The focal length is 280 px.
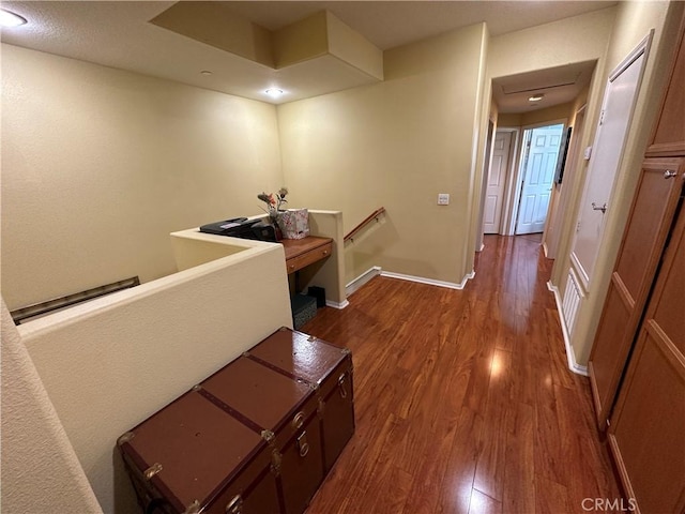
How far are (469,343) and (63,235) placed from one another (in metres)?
3.40

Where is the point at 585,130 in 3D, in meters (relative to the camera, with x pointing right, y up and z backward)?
(2.34, 1.22, -2.68)

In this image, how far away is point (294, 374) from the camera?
1228mm

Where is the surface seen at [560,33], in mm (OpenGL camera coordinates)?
(1920, 1967, -2457)

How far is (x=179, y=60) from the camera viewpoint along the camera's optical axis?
236 cm

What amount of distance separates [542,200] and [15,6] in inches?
268

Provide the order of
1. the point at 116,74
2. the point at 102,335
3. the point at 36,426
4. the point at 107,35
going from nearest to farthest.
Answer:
the point at 36,426
the point at 102,335
the point at 107,35
the point at 116,74

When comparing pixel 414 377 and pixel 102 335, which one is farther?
pixel 414 377

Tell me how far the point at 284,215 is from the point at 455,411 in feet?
6.58

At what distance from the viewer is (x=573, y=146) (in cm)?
361

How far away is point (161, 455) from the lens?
904 mm

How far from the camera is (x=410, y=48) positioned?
9.39 feet

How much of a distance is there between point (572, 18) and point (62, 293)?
4.88m

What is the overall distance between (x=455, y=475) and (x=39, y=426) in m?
1.55

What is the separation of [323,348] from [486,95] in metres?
3.05

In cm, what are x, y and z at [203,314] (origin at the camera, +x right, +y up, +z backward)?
(-62, -26, -125)

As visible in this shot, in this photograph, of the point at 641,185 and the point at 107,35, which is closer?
the point at 641,185

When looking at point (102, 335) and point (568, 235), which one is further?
point (568, 235)

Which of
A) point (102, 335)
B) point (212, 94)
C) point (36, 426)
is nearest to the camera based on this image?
point (36, 426)

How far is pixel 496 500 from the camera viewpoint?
4.01 feet

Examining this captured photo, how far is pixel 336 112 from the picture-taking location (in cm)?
351

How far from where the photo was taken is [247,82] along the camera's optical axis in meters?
3.00

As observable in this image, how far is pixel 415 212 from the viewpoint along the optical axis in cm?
330
